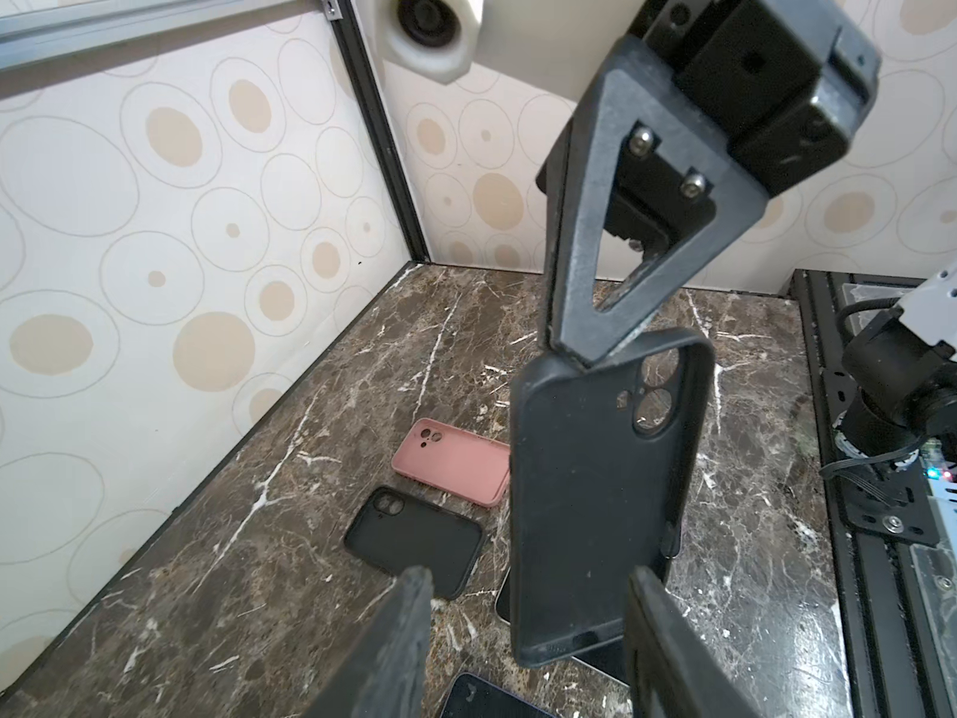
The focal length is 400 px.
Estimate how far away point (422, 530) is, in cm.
43.6
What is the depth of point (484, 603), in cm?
38.1
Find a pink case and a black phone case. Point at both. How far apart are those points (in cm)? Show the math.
Pink case: at (454, 462), depth: about 48.8 cm
Black phone case: at (603, 497), depth: about 15.6 cm
Gap in the image plane: about 13.5 cm
Depth gap = 48.8 - 15.6 = 33.2 cm
Total distance = sqrt(gap in the image plane^2 + depth gap^2) = sqrt(13.5^2 + 33.2^2) = 35.8 cm
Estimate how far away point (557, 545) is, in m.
0.158
